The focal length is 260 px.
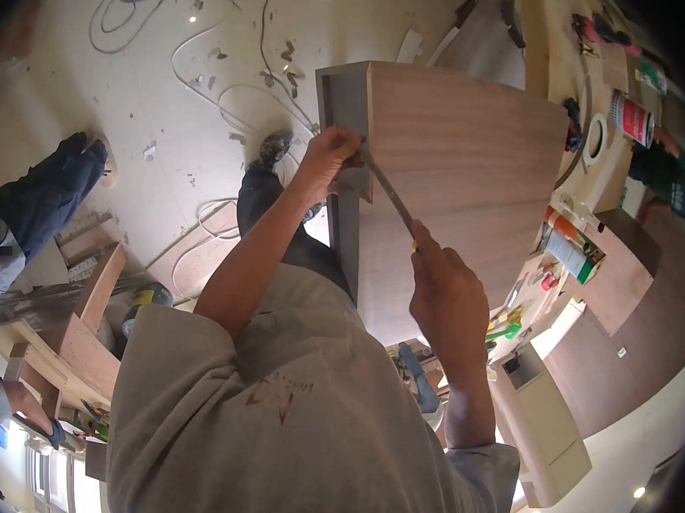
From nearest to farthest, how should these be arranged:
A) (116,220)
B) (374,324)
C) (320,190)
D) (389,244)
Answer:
1. (320,190)
2. (389,244)
3. (374,324)
4. (116,220)

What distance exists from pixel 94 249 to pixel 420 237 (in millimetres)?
1605

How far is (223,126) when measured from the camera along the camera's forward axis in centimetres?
93.9

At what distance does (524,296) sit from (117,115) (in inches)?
78.84

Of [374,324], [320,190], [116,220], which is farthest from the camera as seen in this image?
[116,220]

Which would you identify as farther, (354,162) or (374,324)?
(374,324)

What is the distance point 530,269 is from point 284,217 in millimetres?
949

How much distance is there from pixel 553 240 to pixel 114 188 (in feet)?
6.405

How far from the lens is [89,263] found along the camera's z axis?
3.210 feet

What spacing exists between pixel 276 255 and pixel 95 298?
1.092 meters

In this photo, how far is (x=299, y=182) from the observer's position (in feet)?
1.206

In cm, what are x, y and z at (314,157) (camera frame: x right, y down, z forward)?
(-4.1, -15.0, 37.4)

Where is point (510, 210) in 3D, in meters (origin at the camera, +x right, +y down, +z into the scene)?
(0.408, -0.116, 0.534)

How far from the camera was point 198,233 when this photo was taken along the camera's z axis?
1.196 metres

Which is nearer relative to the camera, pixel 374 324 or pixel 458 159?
pixel 458 159

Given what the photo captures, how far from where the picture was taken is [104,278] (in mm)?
862

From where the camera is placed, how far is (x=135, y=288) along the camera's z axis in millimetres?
1210

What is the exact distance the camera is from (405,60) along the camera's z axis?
94.9cm

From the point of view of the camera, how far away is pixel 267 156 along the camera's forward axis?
1.005 metres

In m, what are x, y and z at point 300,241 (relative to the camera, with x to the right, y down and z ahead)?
(-0.165, -0.058, 1.022)

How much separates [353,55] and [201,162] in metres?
0.830

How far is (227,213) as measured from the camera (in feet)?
3.939

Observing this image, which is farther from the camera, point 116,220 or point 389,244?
point 116,220
